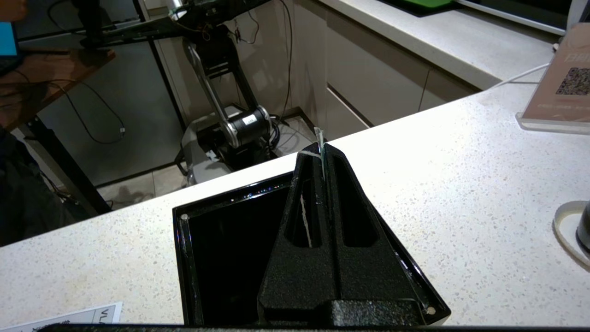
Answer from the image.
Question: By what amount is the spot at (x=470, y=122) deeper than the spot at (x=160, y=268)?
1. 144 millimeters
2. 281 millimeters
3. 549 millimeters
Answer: 1

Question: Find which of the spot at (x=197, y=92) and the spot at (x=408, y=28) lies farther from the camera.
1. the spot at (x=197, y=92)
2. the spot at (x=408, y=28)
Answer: 1

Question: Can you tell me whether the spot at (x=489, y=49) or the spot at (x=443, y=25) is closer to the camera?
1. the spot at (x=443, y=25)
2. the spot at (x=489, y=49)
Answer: 2

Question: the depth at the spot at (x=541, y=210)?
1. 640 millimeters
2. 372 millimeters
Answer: 2

